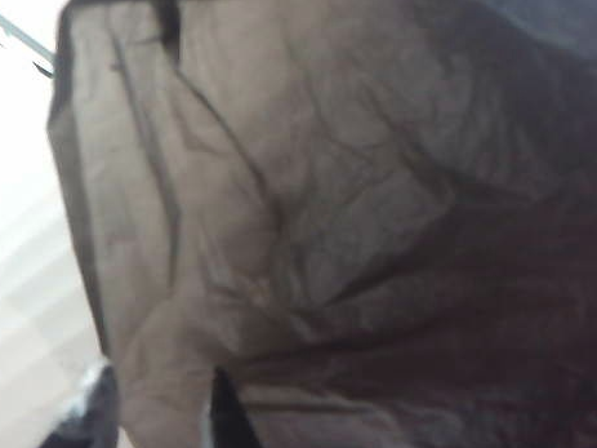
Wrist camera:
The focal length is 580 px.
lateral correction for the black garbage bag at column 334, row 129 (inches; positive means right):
1.1
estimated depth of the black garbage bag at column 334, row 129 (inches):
3.9
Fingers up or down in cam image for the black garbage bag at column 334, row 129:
up
